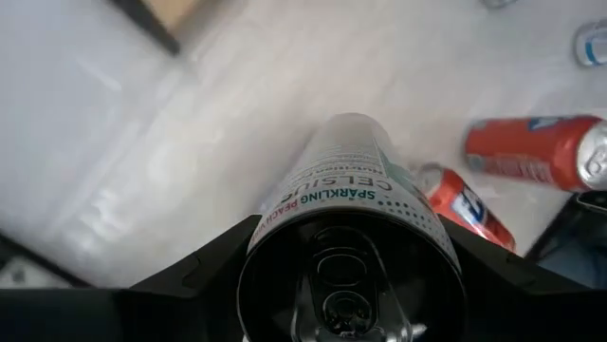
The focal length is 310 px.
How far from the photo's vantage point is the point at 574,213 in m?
0.40

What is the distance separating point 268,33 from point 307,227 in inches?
10.35

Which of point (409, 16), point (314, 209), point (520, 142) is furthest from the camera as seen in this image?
point (409, 16)

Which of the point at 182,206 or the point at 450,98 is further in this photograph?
the point at 450,98

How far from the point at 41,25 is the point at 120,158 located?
121 millimetres

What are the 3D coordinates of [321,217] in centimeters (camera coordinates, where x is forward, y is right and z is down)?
(6.9, 0.3, 1.0)

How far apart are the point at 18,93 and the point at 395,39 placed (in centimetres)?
34.6

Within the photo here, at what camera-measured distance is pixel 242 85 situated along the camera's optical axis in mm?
290

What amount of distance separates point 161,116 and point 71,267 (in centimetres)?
16.3

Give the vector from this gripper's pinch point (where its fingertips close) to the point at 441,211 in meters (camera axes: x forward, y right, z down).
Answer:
(0.180, 0.118, 0.016)

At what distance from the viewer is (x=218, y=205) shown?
0.989 ft

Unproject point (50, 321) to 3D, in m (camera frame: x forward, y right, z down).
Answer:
(0.036, -0.030, 0.017)

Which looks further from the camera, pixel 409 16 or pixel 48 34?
pixel 409 16

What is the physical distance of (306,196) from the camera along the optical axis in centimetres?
7.6

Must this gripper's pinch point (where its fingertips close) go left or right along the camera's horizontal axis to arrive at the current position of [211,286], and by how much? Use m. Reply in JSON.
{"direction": "left", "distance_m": 0.028}

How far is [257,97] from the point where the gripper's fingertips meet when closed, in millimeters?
215

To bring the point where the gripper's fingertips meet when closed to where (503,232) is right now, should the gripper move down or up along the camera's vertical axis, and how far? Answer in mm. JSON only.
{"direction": "down", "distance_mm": 39}

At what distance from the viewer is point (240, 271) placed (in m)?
0.07

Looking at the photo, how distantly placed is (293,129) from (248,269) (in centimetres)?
25.0

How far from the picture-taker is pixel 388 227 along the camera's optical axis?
6.9 cm

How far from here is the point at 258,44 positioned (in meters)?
0.29

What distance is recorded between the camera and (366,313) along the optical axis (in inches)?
2.71

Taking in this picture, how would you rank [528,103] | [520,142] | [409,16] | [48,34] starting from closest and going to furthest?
[48,34] < [520,142] < [409,16] < [528,103]

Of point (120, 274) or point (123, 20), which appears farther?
point (120, 274)

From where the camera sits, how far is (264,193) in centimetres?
31.0

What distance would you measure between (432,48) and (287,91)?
16.6 cm

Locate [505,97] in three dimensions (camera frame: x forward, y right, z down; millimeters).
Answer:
(358, 234, -90)
